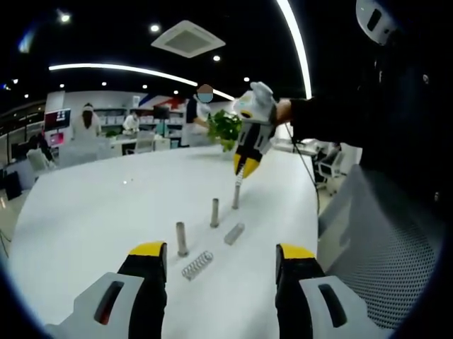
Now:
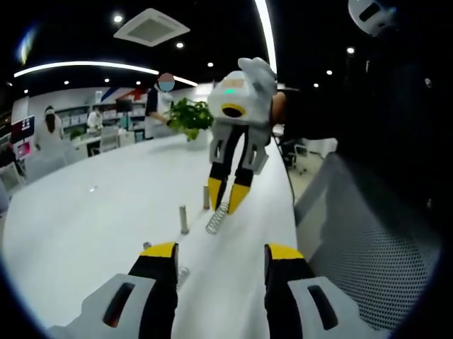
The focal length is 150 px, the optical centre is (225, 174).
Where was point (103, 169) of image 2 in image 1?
[139, 166]
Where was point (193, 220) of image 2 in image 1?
[223, 216]
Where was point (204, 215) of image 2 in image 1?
[232, 213]
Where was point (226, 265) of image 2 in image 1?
[247, 259]
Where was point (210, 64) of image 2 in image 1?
[246, 79]
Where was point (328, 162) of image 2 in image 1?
[351, 173]
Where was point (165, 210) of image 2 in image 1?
[197, 206]
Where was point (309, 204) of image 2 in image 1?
[332, 214]
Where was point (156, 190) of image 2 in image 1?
[189, 189]
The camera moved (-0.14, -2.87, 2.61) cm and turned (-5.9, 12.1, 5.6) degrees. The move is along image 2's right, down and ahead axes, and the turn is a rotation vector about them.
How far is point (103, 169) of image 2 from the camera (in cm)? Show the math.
In image 1: (139, 166)
Lens distortion: too large to triangulate
Depth: about 52.9 cm
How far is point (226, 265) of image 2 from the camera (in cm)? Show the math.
In image 1: (247, 259)
Lens distortion: too large to triangulate
Depth: about 19.4 cm
